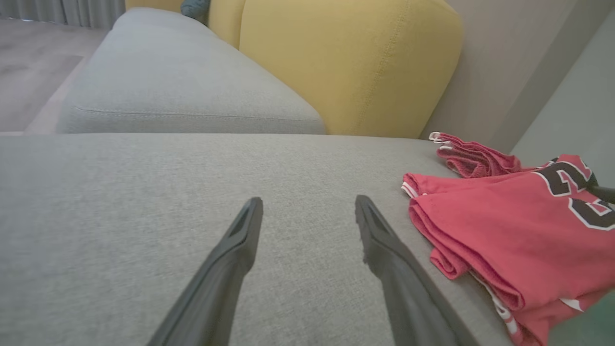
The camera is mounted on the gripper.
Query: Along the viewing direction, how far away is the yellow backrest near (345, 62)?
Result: 24.2 in.
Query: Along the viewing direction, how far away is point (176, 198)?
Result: 7.5 in.
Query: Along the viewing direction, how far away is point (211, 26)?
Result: 72.5 in.
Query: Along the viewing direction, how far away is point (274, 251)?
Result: 6.7 in.
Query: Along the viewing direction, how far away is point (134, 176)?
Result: 7.9 in.
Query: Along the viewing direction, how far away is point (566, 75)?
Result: 21.4 in.
